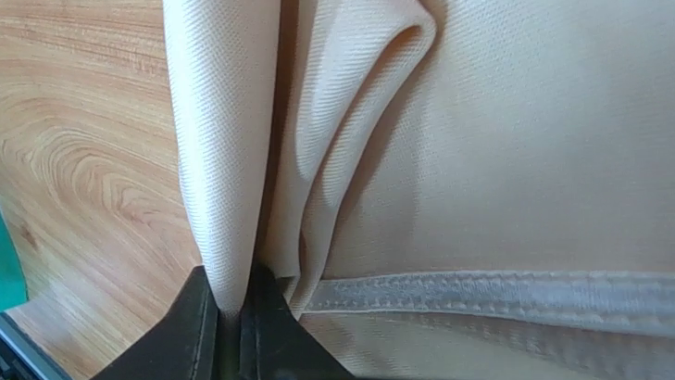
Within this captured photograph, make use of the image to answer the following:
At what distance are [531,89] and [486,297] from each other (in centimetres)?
3.8

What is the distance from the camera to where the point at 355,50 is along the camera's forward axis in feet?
0.33

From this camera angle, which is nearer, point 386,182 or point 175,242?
point 386,182

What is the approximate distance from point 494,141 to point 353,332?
0.07m

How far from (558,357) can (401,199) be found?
0.04m

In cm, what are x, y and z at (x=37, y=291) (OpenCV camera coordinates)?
(-17.4, 5.9, 32.1)

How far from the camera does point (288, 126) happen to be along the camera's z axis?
0.12m

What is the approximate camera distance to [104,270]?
0.778 ft

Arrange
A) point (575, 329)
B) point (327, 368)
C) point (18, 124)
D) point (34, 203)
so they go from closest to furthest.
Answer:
point (327, 368)
point (575, 329)
point (18, 124)
point (34, 203)

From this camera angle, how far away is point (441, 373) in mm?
132

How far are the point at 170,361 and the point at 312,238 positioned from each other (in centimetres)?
5.1

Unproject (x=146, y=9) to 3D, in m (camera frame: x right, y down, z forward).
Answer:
(-0.048, -0.045, 0.145)

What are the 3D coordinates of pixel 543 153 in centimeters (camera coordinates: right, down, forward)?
(3.0, -0.5, 9.6)

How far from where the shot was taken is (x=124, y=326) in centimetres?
25.0

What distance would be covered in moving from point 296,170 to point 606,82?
0.05 m

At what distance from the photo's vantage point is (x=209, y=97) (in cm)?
9.8

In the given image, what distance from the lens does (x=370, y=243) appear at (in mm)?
127

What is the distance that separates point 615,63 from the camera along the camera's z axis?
8.5cm

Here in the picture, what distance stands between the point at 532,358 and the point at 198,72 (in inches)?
3.08

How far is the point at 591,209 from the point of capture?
0.312ft

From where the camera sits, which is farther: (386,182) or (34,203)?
(34,203)

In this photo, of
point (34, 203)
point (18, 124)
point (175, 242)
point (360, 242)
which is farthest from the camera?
point (34, 203)
